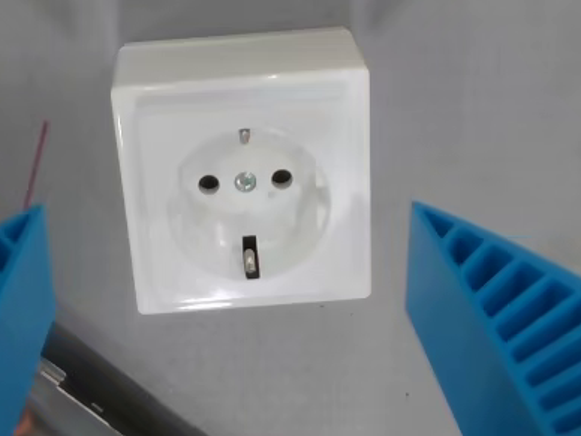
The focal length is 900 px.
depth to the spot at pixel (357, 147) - 0.218 meters
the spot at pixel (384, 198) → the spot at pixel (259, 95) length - 0.078 meters
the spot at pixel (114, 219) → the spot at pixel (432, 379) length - 0.118 meters
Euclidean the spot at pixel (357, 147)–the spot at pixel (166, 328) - 0.104 meters
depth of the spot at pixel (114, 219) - 0.273 meters
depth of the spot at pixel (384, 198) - 0.278 meters
